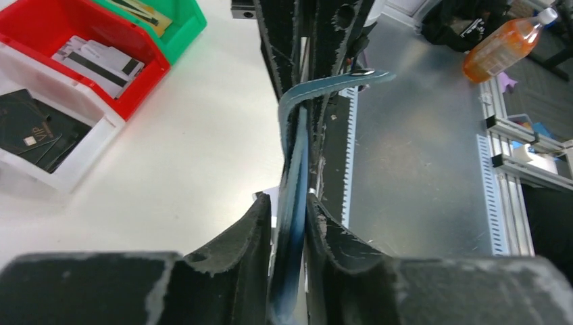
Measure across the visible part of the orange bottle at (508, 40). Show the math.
True size ≈ 9.0 cm
Opposite edges: (499, 28), (521, 58)
Apparent size = √((521 − 499)² + (58 − 28)²) = 37 px
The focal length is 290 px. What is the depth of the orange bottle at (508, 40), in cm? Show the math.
Depth = focal length × true size ÷ apparent size = 290 × 9.0 ÷ 37 = 70.5 cm
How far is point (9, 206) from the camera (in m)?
0.355
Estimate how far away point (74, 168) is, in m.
0.364
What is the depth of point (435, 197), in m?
0.596
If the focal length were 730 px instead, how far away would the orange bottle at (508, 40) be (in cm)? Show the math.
Depth = focal length × true size ÷ apparent size = 730 × 9.0 ÷ 37 = 177.6 cm
